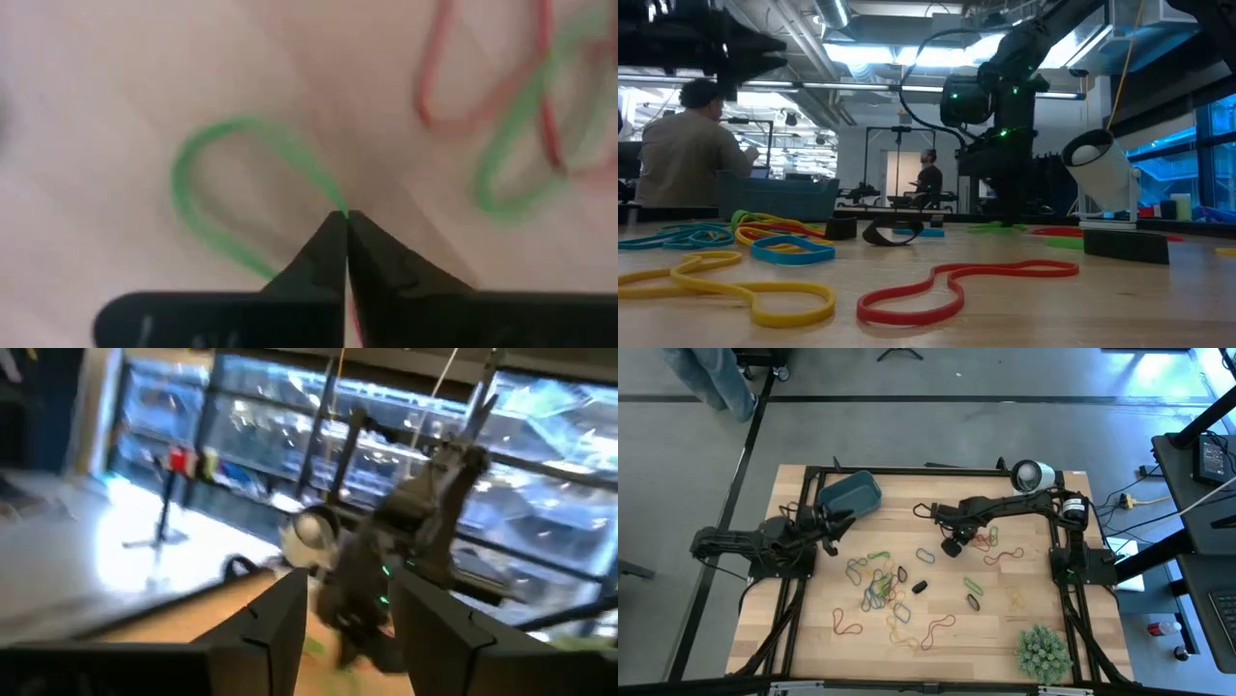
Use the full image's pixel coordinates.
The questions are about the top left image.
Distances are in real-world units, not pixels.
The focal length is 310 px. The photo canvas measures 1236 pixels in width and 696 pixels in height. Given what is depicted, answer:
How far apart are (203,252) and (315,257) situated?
0.07m

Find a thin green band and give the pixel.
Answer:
(208,194)

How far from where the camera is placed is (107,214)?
115mm

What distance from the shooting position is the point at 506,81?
0.11 meters

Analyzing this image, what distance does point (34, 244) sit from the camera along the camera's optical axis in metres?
0.12

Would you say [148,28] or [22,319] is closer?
[148,28]

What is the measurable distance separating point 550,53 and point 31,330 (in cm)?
22.3

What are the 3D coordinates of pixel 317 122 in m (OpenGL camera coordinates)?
(0.003, 0.017, -0.108)

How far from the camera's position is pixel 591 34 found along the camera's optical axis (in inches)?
4.05

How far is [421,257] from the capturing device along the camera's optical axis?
70 millimetres

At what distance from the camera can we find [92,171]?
11.0 centimetres

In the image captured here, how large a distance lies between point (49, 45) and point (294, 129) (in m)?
0.08

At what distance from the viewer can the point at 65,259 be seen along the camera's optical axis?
0.393 feet

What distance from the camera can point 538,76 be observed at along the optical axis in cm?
10.6

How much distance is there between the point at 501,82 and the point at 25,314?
0.662ft

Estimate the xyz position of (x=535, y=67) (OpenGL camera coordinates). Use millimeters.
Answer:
(77, 35, -105)

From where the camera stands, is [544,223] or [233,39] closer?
[233,39]
